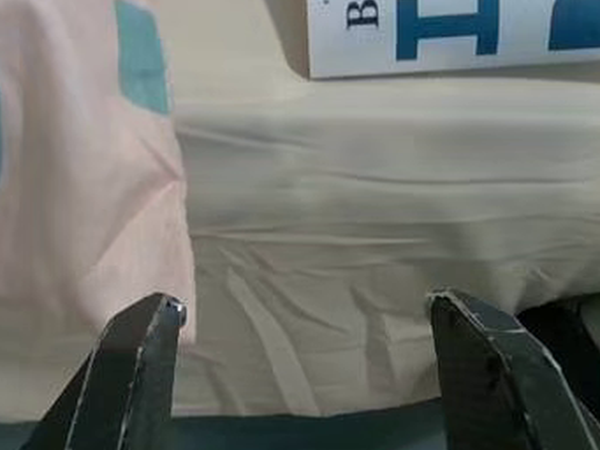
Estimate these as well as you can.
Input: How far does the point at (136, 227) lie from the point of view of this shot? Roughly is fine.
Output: 17 centimetres.
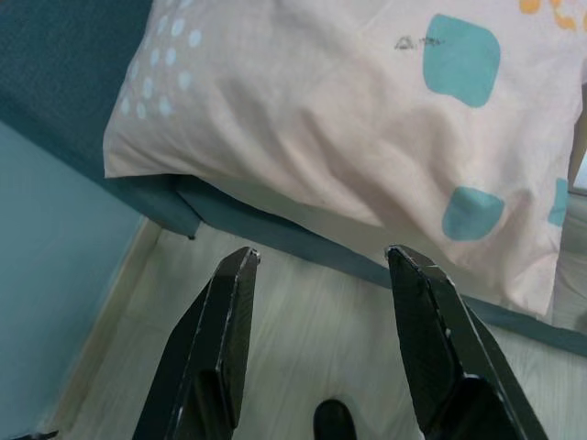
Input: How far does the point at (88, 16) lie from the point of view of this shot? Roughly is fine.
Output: 37 centimetres.
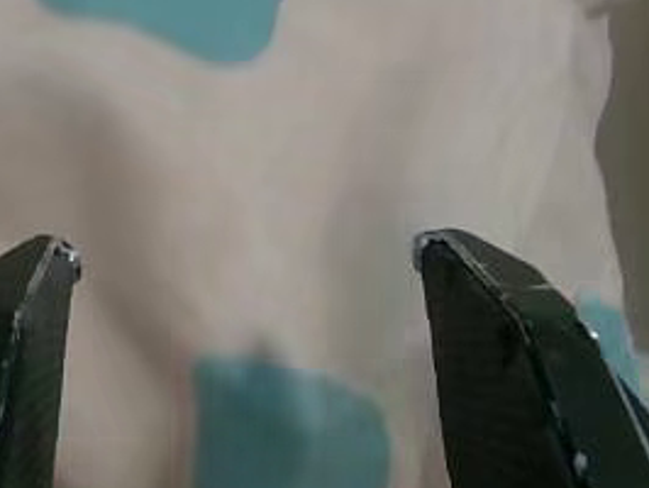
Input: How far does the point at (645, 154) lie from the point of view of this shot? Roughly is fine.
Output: 27 centimetres.
